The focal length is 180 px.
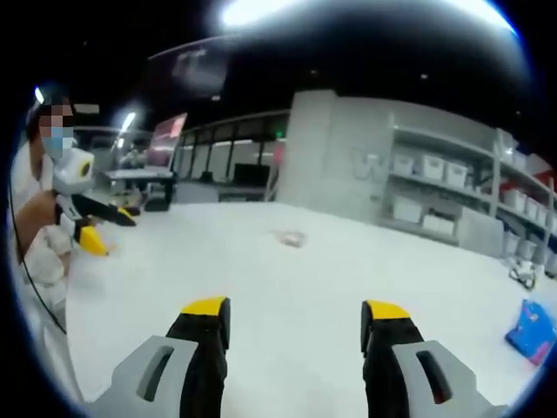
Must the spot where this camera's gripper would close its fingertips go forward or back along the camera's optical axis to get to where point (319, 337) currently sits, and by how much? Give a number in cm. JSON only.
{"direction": "forward", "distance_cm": 3.9}

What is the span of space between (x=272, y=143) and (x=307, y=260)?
3.68m

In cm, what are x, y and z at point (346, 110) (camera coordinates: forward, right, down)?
(258.3, 91.5, -176.3)

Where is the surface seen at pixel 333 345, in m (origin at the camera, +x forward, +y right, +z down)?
(0.155, 0.044, 0.135)

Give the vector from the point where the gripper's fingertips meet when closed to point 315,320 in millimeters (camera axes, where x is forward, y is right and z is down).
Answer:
(67, 17, 70)

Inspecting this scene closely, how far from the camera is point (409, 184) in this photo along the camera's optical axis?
2275 mm

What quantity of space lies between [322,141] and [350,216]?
1235 millimetres

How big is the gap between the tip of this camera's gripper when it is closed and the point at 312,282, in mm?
173

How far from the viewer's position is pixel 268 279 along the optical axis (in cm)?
28.1

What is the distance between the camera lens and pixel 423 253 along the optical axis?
53.5 centimetres

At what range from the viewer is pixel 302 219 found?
83.9cm

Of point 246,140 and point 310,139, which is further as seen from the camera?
point 246,140

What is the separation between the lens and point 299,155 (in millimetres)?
2817

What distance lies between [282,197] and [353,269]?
267.6 centimetres

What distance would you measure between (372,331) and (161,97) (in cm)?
94.4

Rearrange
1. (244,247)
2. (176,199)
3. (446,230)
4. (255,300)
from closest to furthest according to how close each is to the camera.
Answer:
(255,300)
(244,247)
(446,230)
(176,199)

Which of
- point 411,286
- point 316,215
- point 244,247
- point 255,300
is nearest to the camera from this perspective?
point 255,300

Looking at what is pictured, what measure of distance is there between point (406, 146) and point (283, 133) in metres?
2.40

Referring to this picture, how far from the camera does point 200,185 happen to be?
2.28 m

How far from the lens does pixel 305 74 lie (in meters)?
2.39

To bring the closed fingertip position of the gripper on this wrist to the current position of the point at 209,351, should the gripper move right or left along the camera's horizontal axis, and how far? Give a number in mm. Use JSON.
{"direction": "left", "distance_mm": 44}

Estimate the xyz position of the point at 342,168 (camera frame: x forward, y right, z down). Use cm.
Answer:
(273.3, 79.6, -75.2)

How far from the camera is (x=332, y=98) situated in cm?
251.9

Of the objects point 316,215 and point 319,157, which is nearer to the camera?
point 316,215

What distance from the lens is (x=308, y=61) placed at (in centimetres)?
200.0

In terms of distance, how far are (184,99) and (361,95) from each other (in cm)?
294.3

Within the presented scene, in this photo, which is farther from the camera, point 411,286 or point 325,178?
point 325,178
